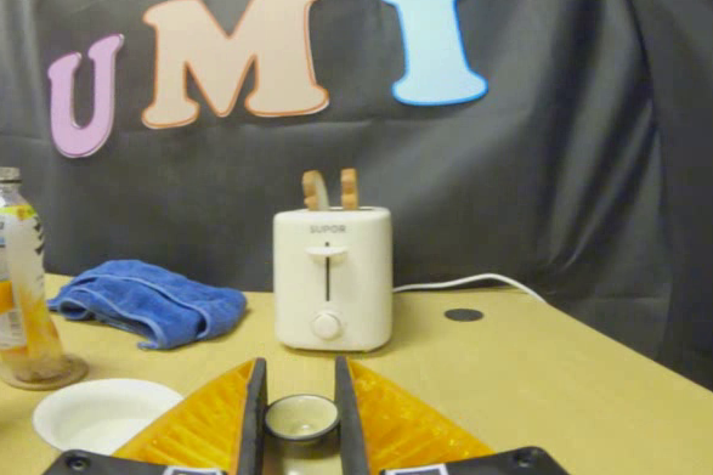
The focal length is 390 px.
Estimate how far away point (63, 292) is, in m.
0.486
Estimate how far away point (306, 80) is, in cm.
70.3
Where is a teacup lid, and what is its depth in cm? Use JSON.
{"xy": [301, 420], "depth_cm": 11.7}
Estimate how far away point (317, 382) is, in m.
0.337
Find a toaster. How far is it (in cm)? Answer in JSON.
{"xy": [333, 281], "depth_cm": 40.3}
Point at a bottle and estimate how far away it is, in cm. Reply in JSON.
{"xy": [18, 281], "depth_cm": 26.5}
